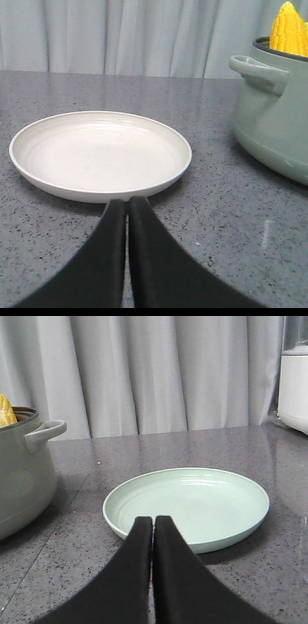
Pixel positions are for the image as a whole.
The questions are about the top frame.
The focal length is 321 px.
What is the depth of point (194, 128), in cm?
48.7
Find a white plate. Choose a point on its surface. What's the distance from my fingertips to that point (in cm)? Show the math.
Where the fingertips would meet: pixel (125, 218), depth ~ 12.0 cm
White plate: pixel (101, 153), depth ~ 38.2 cm
Ahead = object depth - fingertip depth = 38.2 - 12.0 = 26.2 cm
Right of the fingertips ~ -2.9 cm
Down from the fingertips ~ -1.3 cm
Total distance = sqrt(ahead**2 + right**2 + down**2) = sqrt(26.2**2 + (-2.9)**2 + (-1.3)**2) = 26.4 cm
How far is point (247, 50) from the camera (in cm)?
76.1
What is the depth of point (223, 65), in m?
0.78
